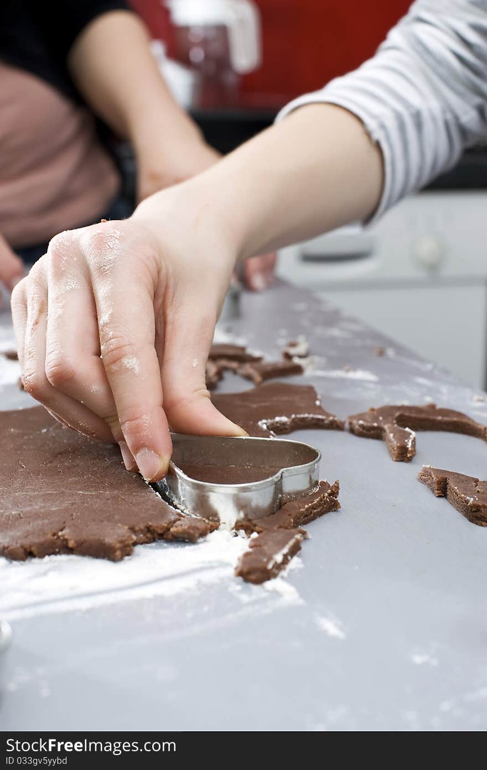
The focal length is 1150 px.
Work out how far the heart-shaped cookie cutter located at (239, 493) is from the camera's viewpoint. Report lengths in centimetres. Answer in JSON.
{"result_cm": 42.9}

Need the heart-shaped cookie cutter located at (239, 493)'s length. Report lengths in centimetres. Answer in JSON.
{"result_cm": 6.3}

